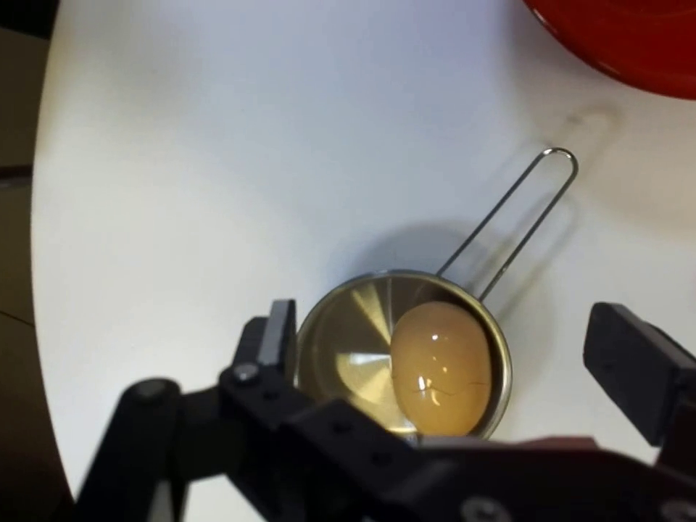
In camera coordinates, the point at <440, 380> has a depth of 23.3 cm.
Between the point at <205, 465> and the point at <584, 39>, the one more in the foreground is the point at <205, 465>.
Judging by eye, the point at <687, 396> is 10.9 cm from the camera.
Measured from the camera, the point at <620, 370> is 14.4 cm away.
As for the point at <96, 169> and the point at <9, 75>, the farther away is the point at <9, 75>.
The point at <9, 75> and the point at <96, 169> sit about 96.9 cm from each other.
